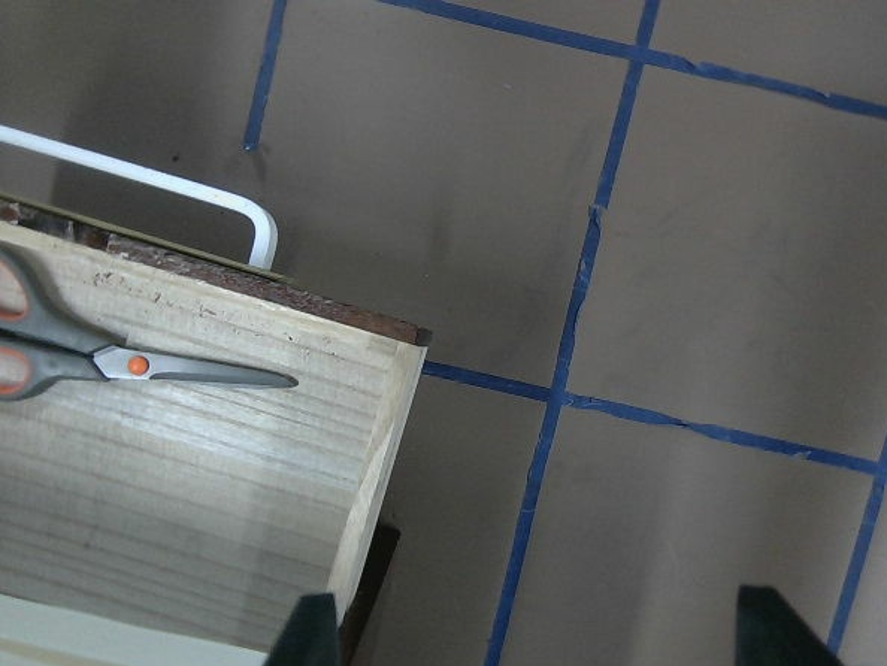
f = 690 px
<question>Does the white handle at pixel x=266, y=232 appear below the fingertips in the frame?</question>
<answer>nope</answer>
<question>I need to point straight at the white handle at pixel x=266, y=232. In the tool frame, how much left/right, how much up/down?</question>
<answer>left by 11.8 cm, up by 9.9 cm</answer>
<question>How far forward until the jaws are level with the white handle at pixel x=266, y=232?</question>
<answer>around 19.4 cm</answer>
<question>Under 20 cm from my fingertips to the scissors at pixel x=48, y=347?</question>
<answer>nope</answer>
